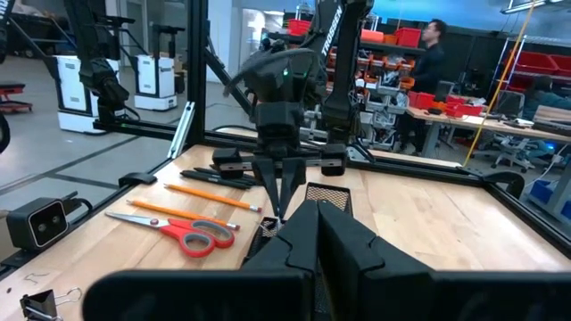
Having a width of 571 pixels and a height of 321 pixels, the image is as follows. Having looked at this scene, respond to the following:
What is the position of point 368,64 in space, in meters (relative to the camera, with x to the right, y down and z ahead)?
(0.612, -0.744, 2.182)

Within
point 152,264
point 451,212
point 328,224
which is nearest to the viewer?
point 328,224

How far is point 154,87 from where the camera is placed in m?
3.792

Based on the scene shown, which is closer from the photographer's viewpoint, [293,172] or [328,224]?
[328,224]

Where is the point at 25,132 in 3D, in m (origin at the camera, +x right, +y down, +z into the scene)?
(-2.793, -0.320, 3.034)

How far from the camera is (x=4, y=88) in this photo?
135.68 inches

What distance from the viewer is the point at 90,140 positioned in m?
3.040

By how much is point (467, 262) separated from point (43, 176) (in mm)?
2819

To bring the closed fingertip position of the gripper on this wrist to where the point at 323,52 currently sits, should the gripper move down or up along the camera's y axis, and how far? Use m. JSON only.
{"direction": "up", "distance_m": 0.206}

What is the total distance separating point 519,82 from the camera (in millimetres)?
3755

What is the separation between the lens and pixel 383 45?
7.018ft

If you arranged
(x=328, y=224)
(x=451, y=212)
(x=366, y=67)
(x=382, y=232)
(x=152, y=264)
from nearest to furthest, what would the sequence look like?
(x=328, y=224)
(x=152, y=264)
(x=382, y=232)
(x=451, y=212)
(x=366, y=67)

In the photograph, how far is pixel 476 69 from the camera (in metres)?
4.109

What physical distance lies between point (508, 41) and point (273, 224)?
5.166 metres

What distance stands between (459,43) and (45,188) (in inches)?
201.49

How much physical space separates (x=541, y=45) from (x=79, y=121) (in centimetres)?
617.9

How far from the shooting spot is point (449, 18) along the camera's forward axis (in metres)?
4.290

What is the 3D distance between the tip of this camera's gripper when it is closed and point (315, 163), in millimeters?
296

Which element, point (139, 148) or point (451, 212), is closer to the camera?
point (451, 212)

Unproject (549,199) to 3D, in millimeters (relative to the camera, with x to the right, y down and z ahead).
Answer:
(2378, 335, 2591)

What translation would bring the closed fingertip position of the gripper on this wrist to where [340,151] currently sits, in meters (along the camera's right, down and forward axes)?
(0.059, -0.033, 0.272)

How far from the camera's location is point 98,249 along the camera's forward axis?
0.350 meters

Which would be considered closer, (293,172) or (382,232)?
(293,172)

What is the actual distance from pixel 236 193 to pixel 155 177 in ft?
0.510

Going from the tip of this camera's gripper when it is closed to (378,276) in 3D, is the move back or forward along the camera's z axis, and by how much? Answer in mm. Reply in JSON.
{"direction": "back", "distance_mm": 56}

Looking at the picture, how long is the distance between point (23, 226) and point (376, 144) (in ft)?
7.427

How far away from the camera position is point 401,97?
2.174m
